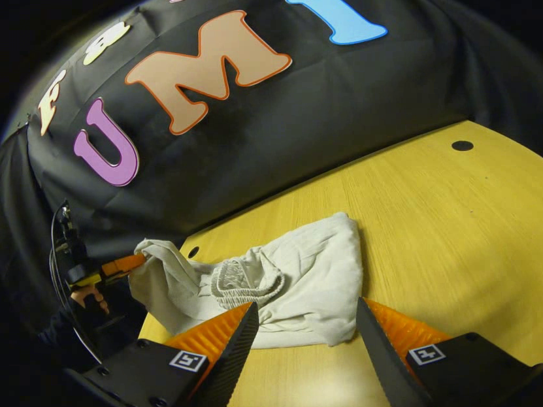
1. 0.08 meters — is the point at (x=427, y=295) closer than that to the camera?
No
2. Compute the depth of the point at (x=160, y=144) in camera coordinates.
0.459 meters
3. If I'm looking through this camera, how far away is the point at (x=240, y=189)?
0.577 meters
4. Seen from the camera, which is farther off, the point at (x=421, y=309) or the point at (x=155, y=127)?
The point at (x=155, y=127)
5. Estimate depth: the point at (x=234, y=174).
0.544 meters
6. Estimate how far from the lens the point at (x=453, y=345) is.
0.044 meters
